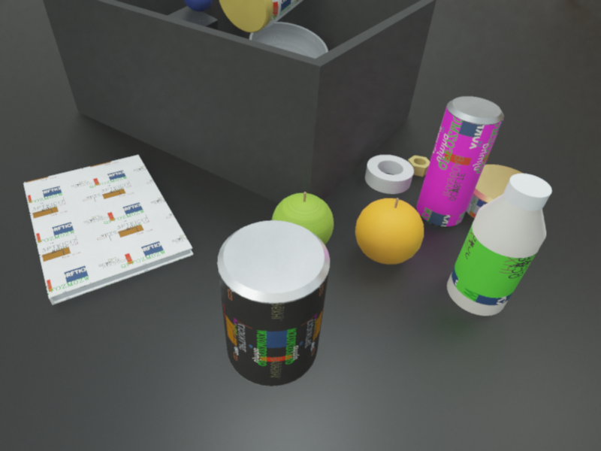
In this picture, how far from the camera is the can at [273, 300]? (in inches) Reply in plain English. The distance between the lens and the can at [273, 300] is 10.0 inches.
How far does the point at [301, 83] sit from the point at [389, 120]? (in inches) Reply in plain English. Straight-line distance, the point at [389, 120] to the point at [301, 83]: 9.7 inches.
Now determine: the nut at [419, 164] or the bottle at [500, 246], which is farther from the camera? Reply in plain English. Between the nut at [419, 164] and the bottle at [500, 246], the greater distance from the camera belongs to the nut.
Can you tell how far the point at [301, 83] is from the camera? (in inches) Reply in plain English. The point at [301, 83] lies at roughly 15.2 inches from the camera.
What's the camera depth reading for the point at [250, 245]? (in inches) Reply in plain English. By my estimate, the point at [250, 245] is 11.2 inches from the camera.
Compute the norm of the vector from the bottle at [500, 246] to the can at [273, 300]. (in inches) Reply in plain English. Between the bottle at [500, 246] and the can at [273, 300], the distance is 7.7 inches.
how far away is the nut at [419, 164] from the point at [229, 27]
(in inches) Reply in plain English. The real-world distance between the point at [229, 27] and the nut at [419, 164] is approximately 17.3 inches.
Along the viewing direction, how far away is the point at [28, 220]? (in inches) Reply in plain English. In this image, the depth of the point at [28, 220] is roughly 17.7 inches.
